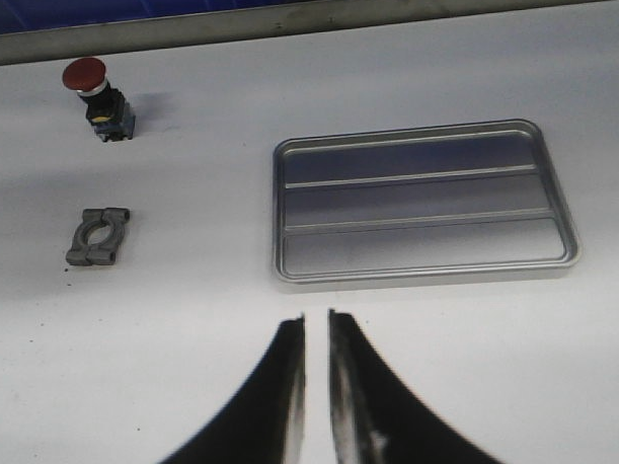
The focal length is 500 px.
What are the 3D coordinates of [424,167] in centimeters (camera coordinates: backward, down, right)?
(-43.2, -5.6, 10.0)

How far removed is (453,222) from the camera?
40.2cm

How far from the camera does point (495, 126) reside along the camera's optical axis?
1.436 feet

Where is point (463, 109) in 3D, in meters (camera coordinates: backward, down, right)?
(-0.463, -0.114, 0.143)

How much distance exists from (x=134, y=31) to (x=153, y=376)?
372 millimetres

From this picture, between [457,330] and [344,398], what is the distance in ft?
0.951

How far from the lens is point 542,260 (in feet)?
1.235

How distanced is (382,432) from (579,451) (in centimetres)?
31.0

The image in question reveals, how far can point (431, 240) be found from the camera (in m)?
0.396

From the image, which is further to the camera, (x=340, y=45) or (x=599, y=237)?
(x=340, y=45)

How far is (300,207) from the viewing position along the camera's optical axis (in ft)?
1.394

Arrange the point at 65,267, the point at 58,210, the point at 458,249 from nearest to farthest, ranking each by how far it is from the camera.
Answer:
the point at 458,249 → the point at 65,267 → the point at 58,210

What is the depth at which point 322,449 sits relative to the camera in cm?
33.3

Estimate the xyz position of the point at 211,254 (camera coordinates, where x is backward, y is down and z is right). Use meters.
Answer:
(-0.415, 0.019, -0.082)

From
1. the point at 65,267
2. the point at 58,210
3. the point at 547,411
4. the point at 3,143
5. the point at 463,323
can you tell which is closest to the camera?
the point at 547,411

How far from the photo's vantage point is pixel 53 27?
0.539 meters

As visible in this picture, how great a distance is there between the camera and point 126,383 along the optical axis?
1.211ft

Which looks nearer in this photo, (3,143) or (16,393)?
(16,393)

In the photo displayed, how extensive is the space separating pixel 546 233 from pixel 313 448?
0.235 metres

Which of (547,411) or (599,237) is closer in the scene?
(547,411)

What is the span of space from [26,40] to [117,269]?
1.023 ft

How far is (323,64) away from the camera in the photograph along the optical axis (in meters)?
0.513

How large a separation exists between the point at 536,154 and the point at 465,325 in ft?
0.546
